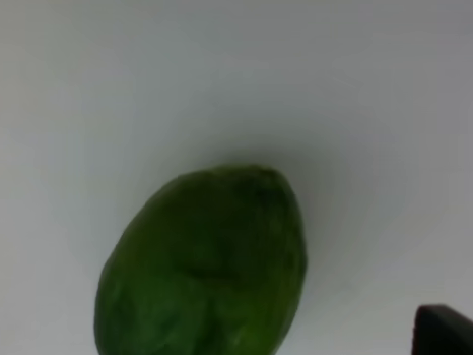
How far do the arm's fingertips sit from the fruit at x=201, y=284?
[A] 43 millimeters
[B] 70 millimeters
A

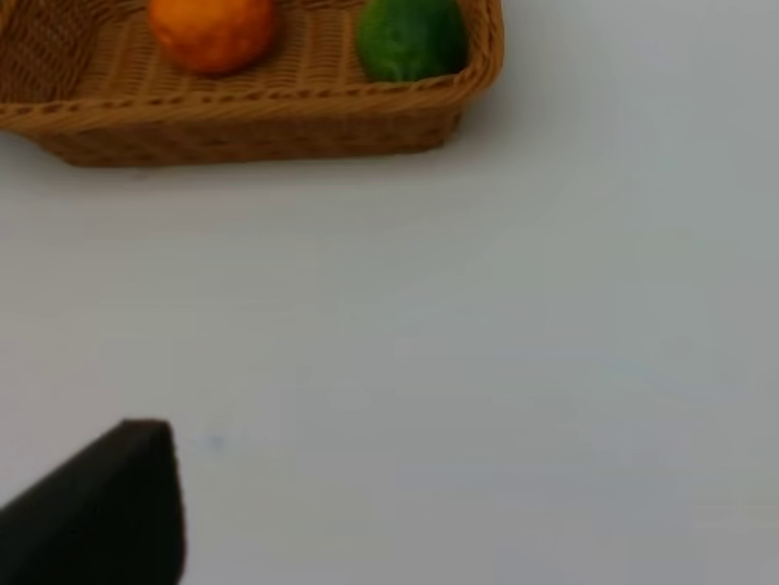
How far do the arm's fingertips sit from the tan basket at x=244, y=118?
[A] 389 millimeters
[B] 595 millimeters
A

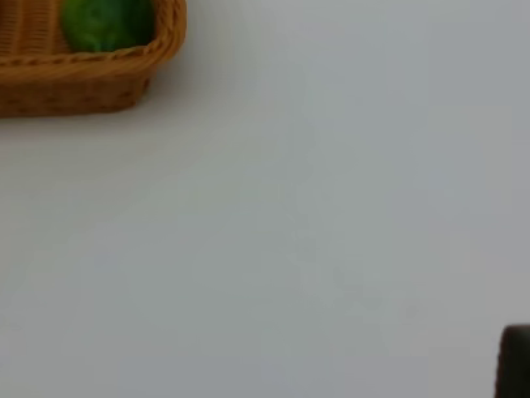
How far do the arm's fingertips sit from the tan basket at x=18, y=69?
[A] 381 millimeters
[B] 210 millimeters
A

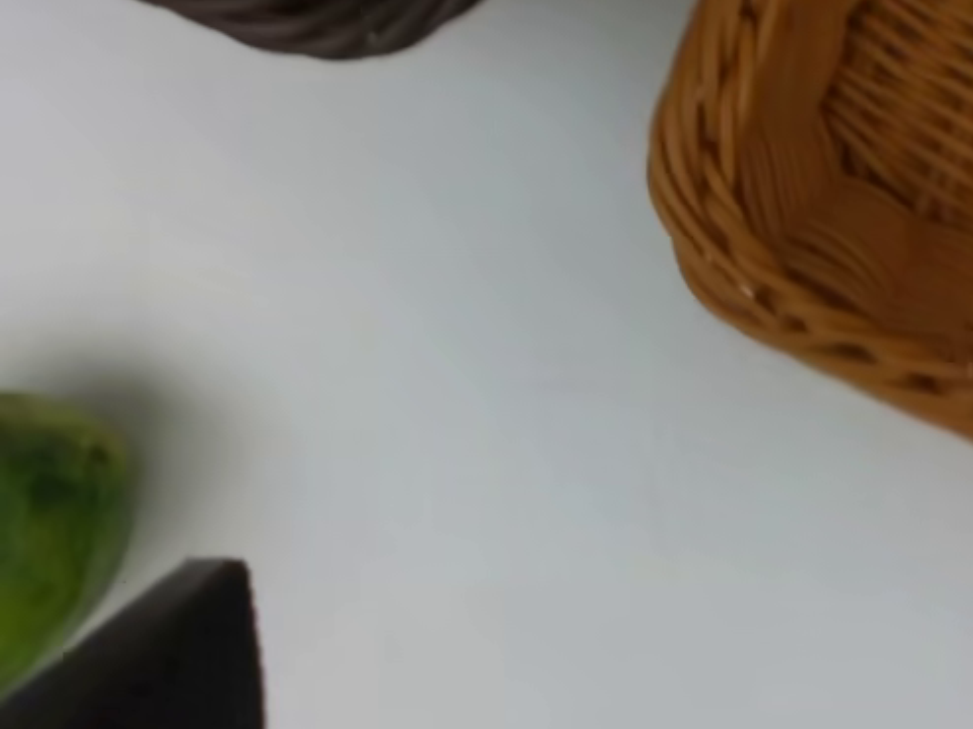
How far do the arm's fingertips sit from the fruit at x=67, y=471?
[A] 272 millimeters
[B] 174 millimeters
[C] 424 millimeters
B

